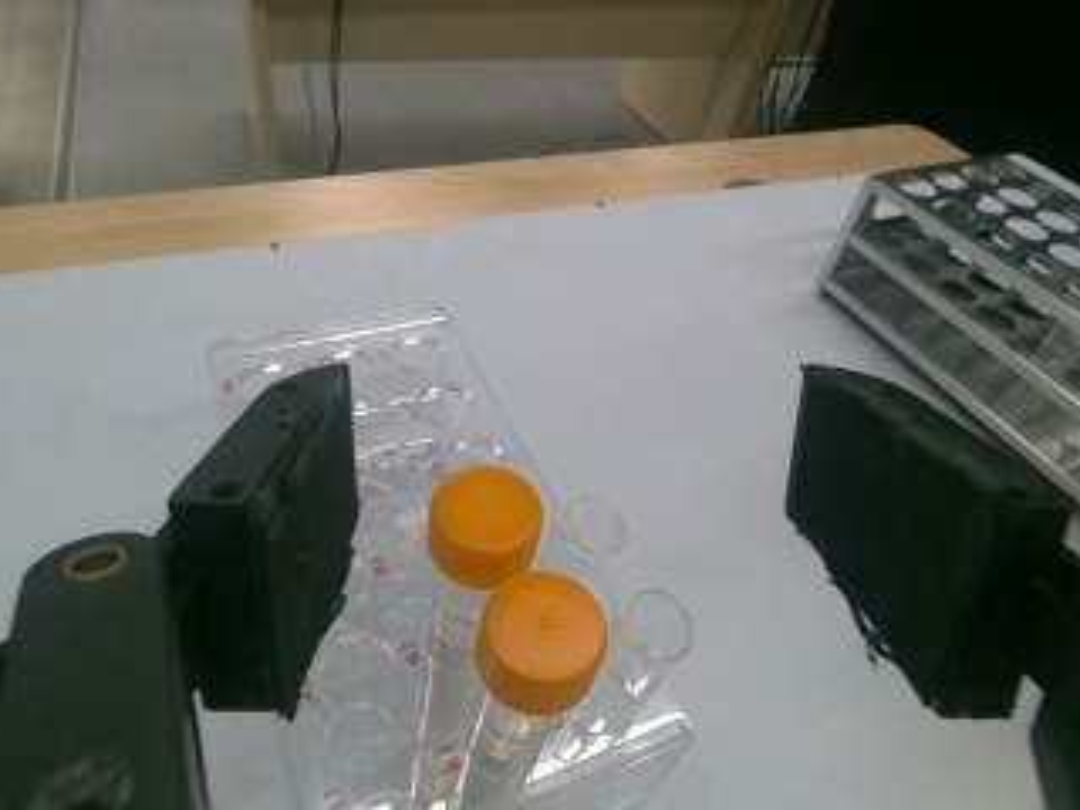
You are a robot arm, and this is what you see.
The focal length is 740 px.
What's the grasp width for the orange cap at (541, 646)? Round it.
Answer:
0.02 m
